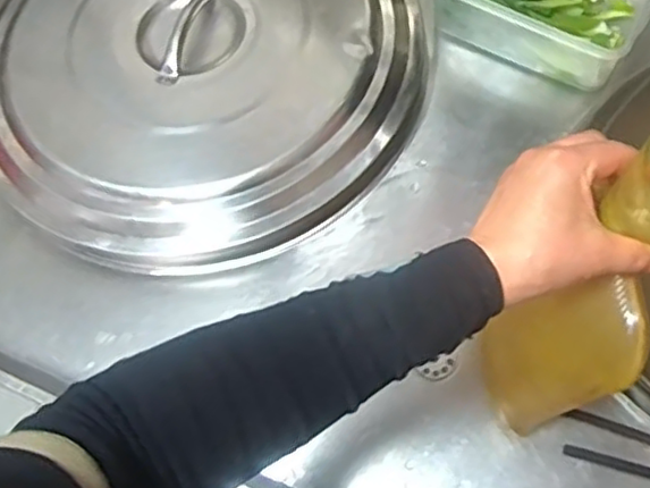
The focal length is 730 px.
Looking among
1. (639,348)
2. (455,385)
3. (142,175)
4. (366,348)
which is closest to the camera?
(366,348)

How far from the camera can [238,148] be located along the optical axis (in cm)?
70.3

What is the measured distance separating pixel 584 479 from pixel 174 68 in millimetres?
537

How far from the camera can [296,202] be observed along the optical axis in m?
0.689

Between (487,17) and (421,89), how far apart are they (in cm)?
10.7

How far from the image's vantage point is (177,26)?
751 millimetres

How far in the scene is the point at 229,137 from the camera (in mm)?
711

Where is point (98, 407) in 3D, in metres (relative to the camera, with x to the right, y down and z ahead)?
(-0.102, 0.074, 0.364)

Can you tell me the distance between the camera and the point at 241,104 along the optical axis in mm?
722

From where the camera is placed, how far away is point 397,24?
753mm

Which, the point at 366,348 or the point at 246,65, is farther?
the point at 246,65

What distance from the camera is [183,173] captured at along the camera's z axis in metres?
0.708

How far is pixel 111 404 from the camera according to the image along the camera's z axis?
0.364 meters

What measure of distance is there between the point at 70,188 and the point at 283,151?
0.666ft

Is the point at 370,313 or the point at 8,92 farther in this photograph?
the point at 8,92

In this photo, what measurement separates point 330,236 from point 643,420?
0.333m

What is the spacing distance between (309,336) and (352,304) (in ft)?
0.092

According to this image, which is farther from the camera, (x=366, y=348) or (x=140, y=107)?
(x=140, y=107)

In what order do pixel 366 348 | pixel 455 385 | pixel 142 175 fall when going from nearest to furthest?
pixel 366 348
pixel 455 385
pixel 142 175

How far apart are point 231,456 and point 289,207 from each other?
1.136 feet

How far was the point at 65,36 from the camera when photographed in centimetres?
77.8

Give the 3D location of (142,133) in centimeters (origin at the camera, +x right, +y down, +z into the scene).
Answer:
(-17.2, -10.8, 72.7)

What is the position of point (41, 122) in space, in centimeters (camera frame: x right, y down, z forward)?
(-27.0, -12.1, 74.7)
